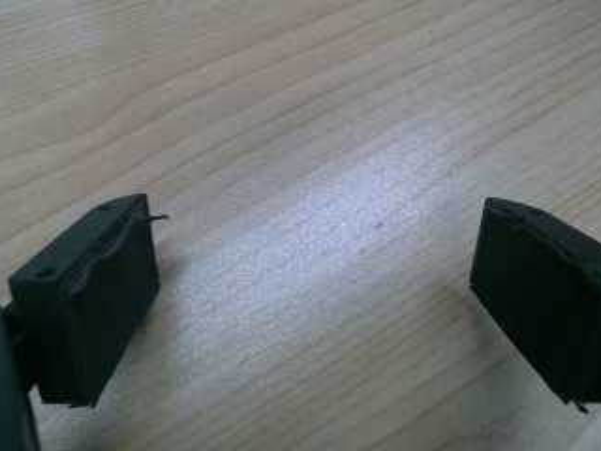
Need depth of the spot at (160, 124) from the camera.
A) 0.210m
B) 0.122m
B) 0.122m
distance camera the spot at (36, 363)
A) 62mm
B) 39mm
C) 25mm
A) 62mm
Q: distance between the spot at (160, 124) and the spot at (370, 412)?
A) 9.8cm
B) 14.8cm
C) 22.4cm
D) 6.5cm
A) 9.8cm
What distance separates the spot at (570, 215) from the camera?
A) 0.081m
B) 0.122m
B) 0.122m
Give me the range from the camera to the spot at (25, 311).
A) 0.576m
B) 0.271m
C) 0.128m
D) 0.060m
D) 0.060m
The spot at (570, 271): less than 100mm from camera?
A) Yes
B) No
A) Yes
